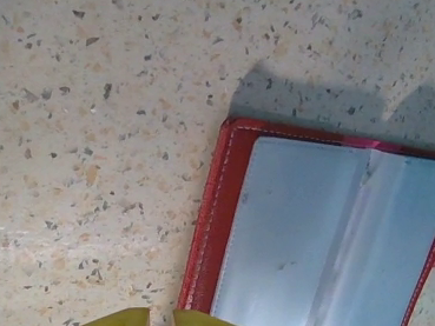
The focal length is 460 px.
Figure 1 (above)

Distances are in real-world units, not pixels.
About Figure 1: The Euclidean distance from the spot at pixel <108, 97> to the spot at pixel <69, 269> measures 5.4 cm.
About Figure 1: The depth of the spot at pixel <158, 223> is 15.0 cm.
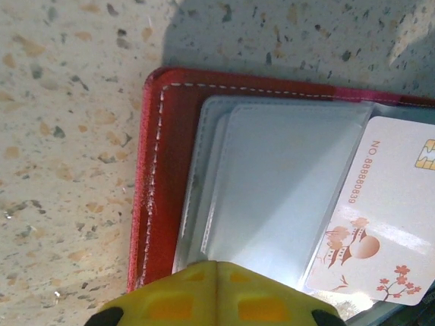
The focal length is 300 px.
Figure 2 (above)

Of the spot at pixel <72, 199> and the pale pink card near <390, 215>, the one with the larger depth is the pale pink card near <390, 215>.
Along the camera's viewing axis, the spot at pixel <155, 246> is 8.2 cm out.
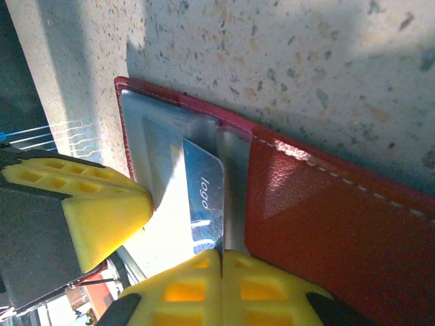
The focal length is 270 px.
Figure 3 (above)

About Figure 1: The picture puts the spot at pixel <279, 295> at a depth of 18.2 cm.
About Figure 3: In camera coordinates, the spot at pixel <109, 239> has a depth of 11.7 cm.
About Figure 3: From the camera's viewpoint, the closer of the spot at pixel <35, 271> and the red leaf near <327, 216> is the red leaf near <327, 216>.
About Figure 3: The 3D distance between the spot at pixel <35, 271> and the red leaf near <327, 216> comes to 11.6 cm.
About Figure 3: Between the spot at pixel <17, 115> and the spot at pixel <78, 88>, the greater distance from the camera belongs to the spot at pixel <17, 115>.
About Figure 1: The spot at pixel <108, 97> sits 12.6 cm from the camera.
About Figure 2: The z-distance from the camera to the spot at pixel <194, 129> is 7.2 cm.
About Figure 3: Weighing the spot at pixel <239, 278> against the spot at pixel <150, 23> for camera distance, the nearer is the spot at pixel <239, 278>.
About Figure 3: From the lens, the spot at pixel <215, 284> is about 6.7 cm away.
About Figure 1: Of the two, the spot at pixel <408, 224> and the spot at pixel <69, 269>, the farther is the spot at pixel <408, 224>.
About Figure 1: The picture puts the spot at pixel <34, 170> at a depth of 12.0 cm.
